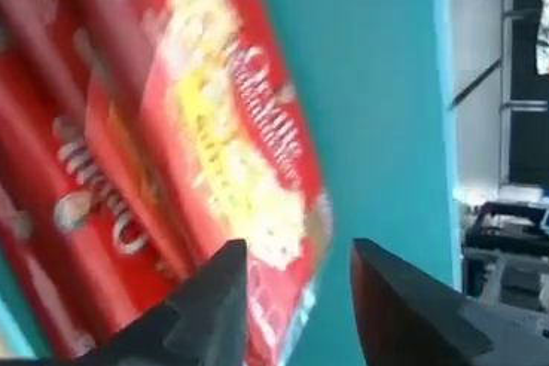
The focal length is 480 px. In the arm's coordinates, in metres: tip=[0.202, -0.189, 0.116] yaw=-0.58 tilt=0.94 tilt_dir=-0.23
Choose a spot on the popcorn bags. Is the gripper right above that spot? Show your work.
Popcorn bags: at (188, 158)
Going straight down, the gripper lands at: (88, 215)
Gap right in the picture ≈ 0.018 m
Gap up in the picture ≈ 0.019 m
Picture right, in the arm's axes = (cos(yaw), sin(yaw)) = (cos(-0.58), sin(-0.58)) = (0.836, -0.548)
Picture up, in the arm's axes = (-sin(yaw), cos(yaw)) = (0.548, 0.836)
Move = gap right * picture right + gap up * picture up = 0.018 * (0.836, -0.548) + 0.019 * (0.548, 0.836) = (0.025, 0.006) m
Goal = tip + move = (0.202, -0.189) + (0.025, 0.006) = (0.227, -0.183) m
Distance to move = sqrt(0.025^2 + 0.006^2) = 0.026 m
Lined up (within 0.02 m)? 0.026 >= 0.02, so no
